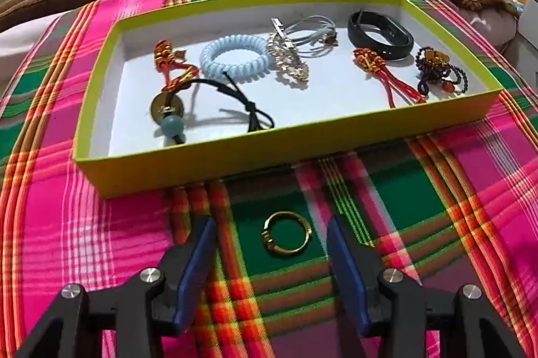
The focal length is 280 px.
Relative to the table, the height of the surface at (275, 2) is 2 centimetres.
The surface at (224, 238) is 0 centimetres above the table.
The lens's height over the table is 12 centimetres.
